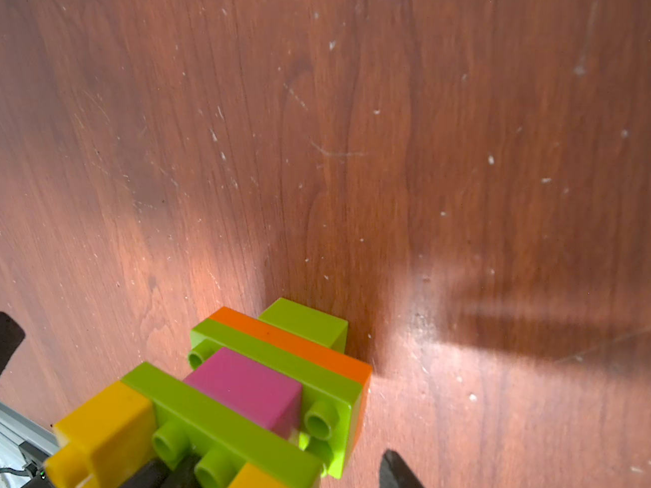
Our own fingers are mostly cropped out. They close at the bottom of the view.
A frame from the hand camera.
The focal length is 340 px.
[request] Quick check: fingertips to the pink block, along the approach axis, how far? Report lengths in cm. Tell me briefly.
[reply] Looks like 1.0 centimetres.
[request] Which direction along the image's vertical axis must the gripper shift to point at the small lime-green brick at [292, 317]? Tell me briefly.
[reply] Up, toward the small lime-green brick at [292, 317].
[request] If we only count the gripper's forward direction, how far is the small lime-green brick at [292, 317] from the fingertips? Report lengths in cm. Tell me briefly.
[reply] About 5.0 centimetres along the axis.
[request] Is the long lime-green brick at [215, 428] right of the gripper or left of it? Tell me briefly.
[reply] Hmm, left.
